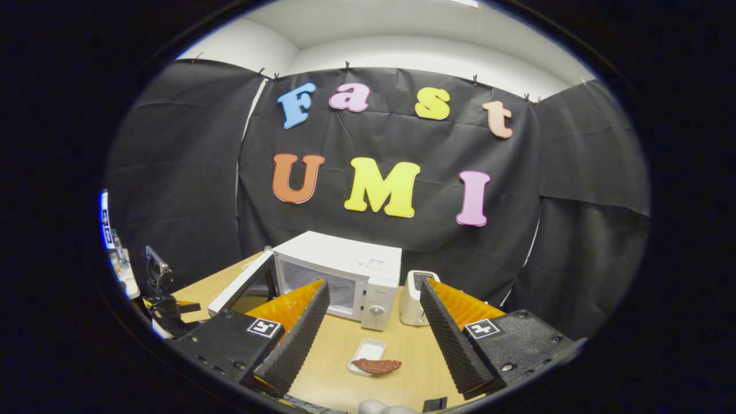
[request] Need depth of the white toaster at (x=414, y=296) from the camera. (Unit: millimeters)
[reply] roughly 518 mm
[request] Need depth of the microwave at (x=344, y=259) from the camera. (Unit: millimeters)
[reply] roughly 569 mm
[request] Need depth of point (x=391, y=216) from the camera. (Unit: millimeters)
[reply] roughly 925 mm
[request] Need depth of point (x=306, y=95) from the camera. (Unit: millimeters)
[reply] roughly 889 mm
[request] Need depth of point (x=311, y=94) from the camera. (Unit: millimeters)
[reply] roughly 901 mm
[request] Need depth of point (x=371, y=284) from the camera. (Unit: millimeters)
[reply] roughly 444 mm
